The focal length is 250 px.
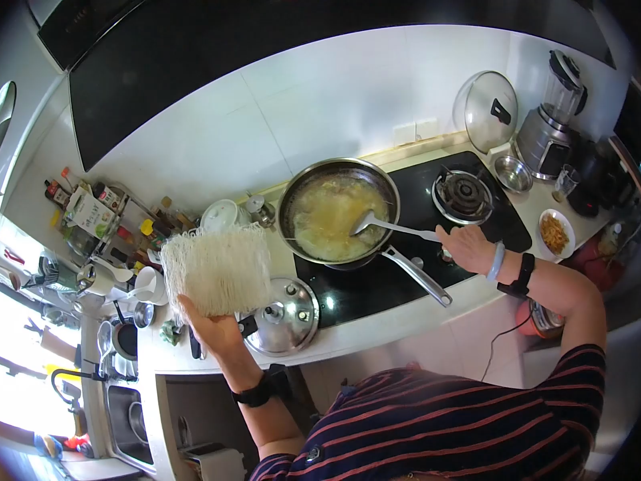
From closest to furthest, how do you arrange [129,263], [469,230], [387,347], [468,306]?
[469,230] → [468,306] → [129,263] → [387,347]

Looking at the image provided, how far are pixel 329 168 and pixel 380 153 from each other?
0.706ft

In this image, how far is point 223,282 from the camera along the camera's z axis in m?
0.379

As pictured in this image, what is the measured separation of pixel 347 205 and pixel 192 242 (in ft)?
1.429

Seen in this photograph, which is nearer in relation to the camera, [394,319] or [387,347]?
[394,319]

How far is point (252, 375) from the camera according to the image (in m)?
0.337

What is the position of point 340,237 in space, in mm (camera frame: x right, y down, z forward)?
(52, -8, 644)

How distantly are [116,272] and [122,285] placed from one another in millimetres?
124

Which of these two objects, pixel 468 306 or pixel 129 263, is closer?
pixel 468 306

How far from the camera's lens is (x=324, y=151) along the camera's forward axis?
0.767 meters

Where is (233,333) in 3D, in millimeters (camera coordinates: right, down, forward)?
(-134, 146, 347)

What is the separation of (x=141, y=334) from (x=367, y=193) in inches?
38.50

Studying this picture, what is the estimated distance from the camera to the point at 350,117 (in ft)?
2.213

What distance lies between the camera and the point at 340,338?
0.620 meters

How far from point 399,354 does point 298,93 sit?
1.215 metres

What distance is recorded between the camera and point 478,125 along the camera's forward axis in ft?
2.241

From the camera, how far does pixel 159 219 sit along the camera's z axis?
72.3 cm

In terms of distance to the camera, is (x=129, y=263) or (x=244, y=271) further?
(x=129, y=263)

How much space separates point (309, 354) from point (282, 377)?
26.8 centimetres

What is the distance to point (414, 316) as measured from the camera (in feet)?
1.949

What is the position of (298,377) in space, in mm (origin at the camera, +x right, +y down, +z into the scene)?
(-116, 772, 1232)

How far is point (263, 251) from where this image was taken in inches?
16.90

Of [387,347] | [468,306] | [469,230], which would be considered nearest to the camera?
[469,230]
